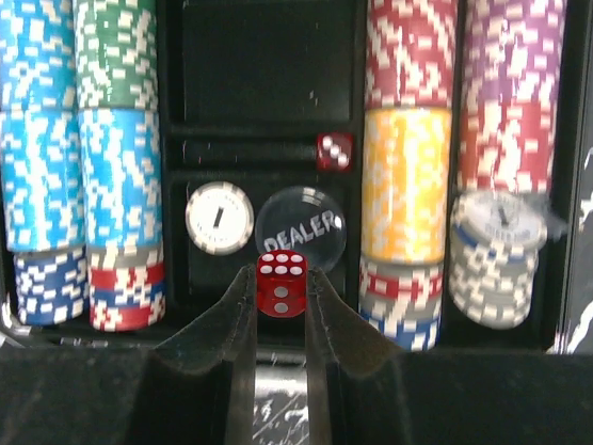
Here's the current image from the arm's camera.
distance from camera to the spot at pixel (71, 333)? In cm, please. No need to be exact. 23 cm, roughly.
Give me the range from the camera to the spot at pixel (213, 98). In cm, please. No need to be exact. Its depth is about 23 cm.
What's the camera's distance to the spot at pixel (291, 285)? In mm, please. It's 137 mm away.
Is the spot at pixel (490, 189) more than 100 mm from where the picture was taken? Yes
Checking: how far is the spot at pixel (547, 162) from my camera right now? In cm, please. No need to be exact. It's roughly 17 cm from the lens.
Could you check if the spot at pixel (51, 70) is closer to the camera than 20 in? Yes
